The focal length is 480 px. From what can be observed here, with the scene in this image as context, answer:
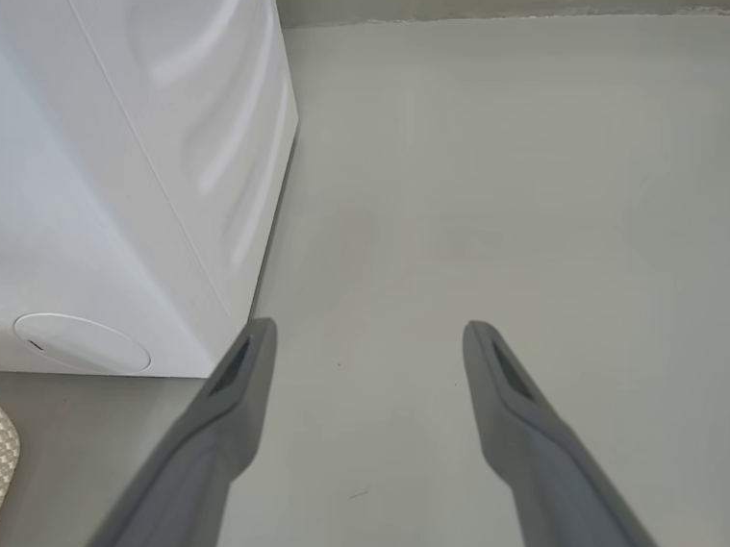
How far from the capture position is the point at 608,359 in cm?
40.0

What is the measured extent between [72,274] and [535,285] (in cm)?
37.9

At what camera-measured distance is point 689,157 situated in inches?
21.01

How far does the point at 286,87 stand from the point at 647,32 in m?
0.565

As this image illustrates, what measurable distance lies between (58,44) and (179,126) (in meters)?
0.108

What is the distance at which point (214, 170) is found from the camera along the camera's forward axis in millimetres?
363

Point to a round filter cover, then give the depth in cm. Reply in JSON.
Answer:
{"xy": [80, 344], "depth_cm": 37.0}

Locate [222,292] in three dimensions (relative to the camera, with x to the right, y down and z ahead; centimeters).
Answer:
(-11.7, 1.6, 38.6)

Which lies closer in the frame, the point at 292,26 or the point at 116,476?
the point at 116,476

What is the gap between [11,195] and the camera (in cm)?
23.6

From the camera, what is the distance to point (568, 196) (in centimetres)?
51.3

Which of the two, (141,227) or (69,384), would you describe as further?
(69,384)

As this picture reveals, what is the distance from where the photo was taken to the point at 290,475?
37.0 centimetres

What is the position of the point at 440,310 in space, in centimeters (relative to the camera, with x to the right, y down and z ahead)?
(7.0, 3.5, 44.5)

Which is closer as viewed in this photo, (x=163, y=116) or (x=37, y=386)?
(x=163, y=116)

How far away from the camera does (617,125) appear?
0.576 meters

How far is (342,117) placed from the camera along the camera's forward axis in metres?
0.637

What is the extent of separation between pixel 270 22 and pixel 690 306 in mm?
487
